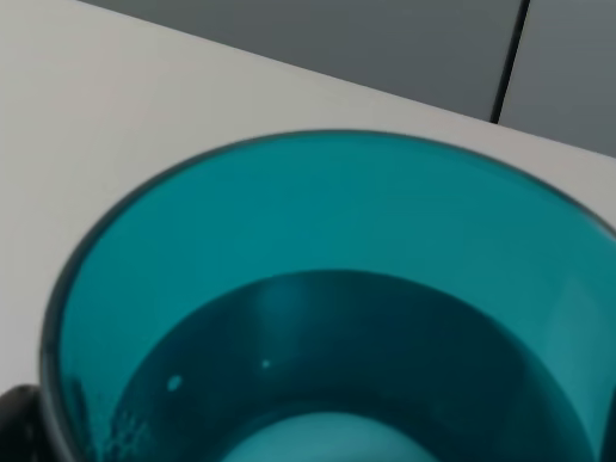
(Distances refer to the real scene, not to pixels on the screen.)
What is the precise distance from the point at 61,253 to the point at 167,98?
0.08 m

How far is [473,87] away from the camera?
0.42m

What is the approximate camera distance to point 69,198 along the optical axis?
0.22 metres

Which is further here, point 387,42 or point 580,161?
point 387,42

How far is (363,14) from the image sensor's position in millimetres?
418

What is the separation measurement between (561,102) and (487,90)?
0.04 metres

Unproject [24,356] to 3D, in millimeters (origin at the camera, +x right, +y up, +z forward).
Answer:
(-69, -31, 180)

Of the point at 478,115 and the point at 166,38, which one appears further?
the point at 478,115

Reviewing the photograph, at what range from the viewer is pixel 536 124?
1.359 feet

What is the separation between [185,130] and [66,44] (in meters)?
0.07

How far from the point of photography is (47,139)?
239 millimetres

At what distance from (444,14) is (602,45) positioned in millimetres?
83

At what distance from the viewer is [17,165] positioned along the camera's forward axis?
0.752 feet

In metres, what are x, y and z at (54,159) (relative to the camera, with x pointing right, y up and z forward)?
(-0.080, 0.023, 0.233)

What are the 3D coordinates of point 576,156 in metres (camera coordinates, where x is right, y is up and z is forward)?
(0.092, 0.025, 0.250)

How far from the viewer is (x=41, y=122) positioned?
0.24 m

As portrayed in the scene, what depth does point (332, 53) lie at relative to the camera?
1.452 ft

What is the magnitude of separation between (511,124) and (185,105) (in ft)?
0.75

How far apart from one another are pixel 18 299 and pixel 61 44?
0.411ft

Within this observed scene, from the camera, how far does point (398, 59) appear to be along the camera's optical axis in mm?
427

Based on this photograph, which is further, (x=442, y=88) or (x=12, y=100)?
(x=442, y=88)
